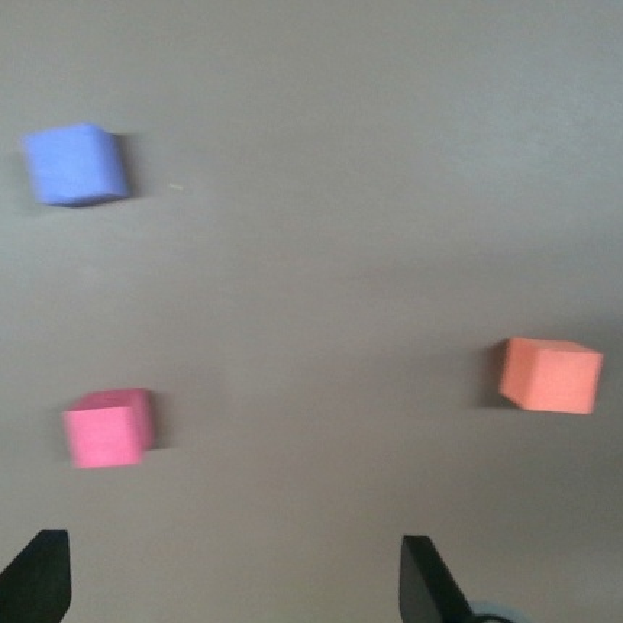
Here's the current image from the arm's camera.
What is the depth gap between the gripper fingertips and the orange block, along the approach direction only? Reply in plain English.
=> Approx. 35.7 centimetres.
How far is the pinkish-red cube near column 110, row 431 in front of your fingers, counting only the gripper's forward direction? Reply in plain English.
=> About 36.2 centimetres along the axis.
Sideways and up-down adjustment to point the claw at the purple-blue cube near column 74, row 160? Reply in plain English.
=> Shift it 15.8 centimetres left and 19.9 centimetres up.
please estimate depth for the purple-blue cube near column 74, row 160
Reply in plain English.
=> It's 47.7 centimetres away.
Which way to the orange block from the tool tip, left or right? Reply in plain English.
=> The orange block? right.
